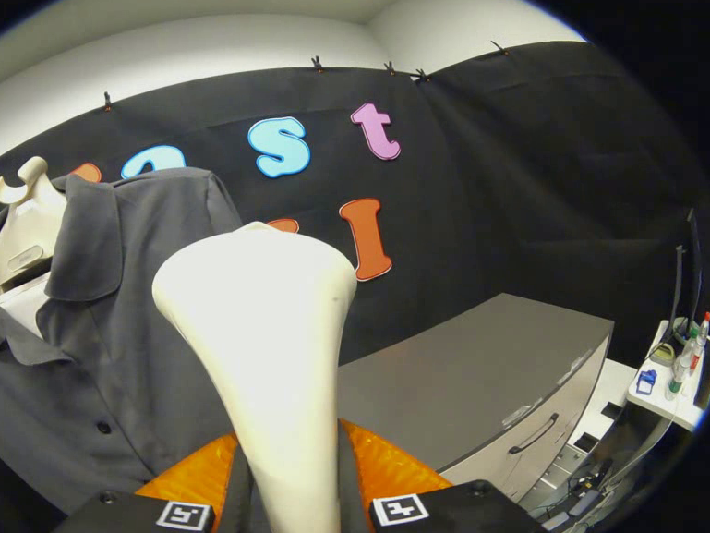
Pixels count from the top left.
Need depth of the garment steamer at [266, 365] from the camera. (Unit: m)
Around 0.101 metres

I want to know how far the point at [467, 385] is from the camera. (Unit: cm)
Around 41.5 centimetres

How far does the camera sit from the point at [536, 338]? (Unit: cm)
Around 49.0 centimetres

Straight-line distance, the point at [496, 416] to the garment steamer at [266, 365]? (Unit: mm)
Around 376 millimetres

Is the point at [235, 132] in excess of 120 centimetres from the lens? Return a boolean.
False

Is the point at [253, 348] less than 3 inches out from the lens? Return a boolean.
False

